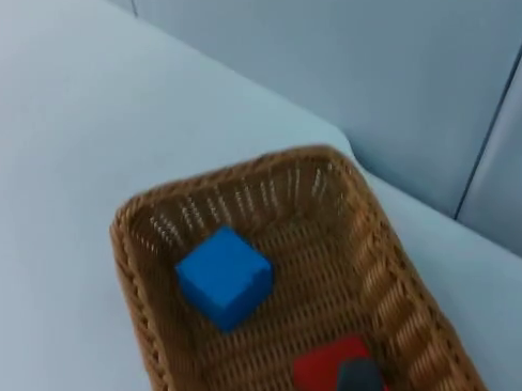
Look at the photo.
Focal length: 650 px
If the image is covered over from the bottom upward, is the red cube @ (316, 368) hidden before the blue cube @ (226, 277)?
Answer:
yes
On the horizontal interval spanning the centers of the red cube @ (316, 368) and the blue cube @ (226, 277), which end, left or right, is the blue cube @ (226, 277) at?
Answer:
left
